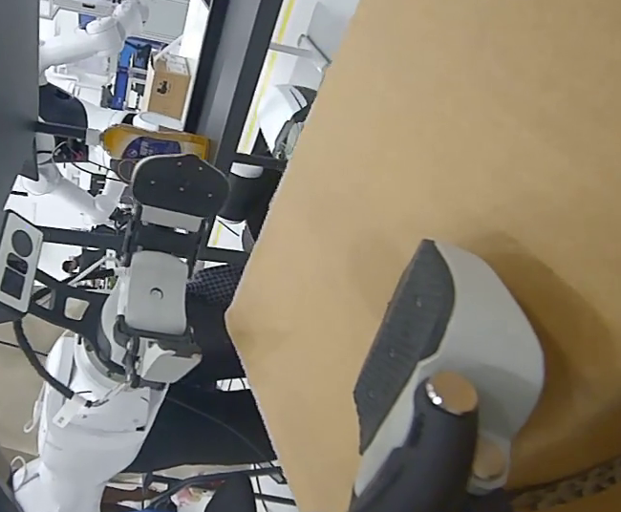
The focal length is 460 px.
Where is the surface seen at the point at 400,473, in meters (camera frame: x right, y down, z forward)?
(0.012, 0.031, 0.070)

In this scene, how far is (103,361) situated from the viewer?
0.326 meters

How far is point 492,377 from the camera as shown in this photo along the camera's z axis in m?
0.086

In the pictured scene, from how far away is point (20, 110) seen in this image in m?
0.632

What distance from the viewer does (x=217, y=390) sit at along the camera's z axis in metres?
0.888

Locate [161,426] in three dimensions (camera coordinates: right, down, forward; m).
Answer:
(-0.272, 0.323, 0.825)

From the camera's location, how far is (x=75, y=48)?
4.336 ft

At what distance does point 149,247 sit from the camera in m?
0.289

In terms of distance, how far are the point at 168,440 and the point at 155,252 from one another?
0.662 metres

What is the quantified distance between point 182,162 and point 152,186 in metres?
0.024

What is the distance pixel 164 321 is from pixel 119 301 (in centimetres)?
3.6

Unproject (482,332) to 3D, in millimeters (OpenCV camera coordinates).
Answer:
(28, 14, 86)

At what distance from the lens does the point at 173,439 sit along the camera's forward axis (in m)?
0.834

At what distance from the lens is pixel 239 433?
886 mm

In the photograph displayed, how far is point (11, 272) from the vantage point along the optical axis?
0.252 metres
